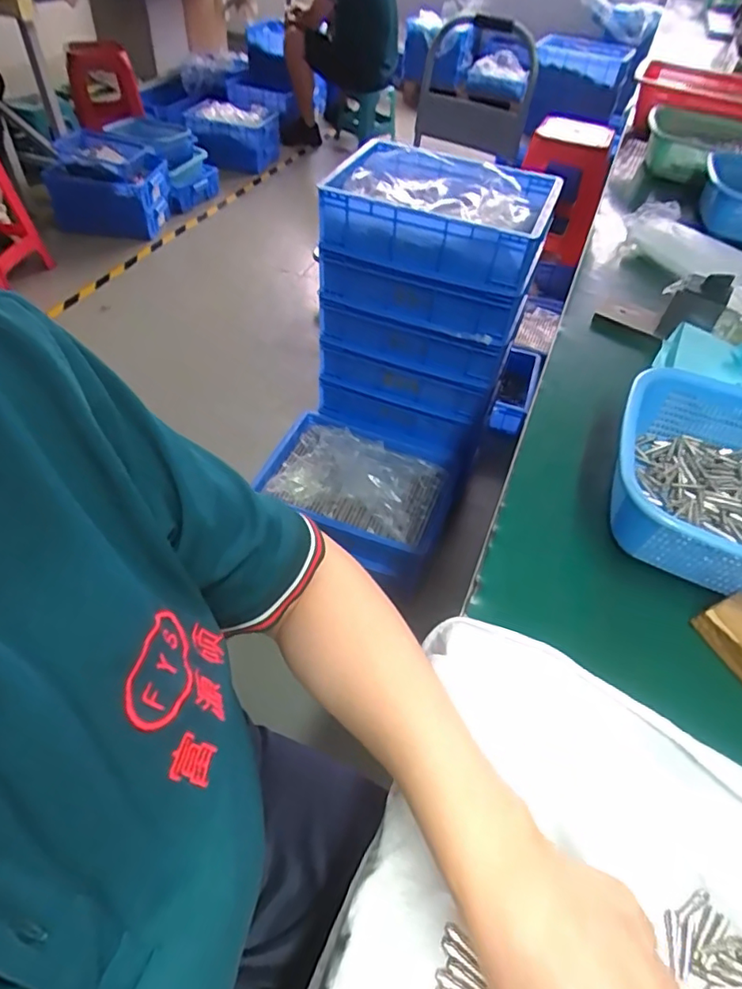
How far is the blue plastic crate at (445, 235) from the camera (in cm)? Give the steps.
Edge pixels: (319, 189), (545, 239)
Real size ~ 44.7 cm
Size in the image = sqrt((545 - 319)**2 + (239 - 189)**2) = 231 px
Focal length ~ 550 px
Depth = focal length * real size / size in the image = 550 * 44.7 / 231 = 106.4 cm
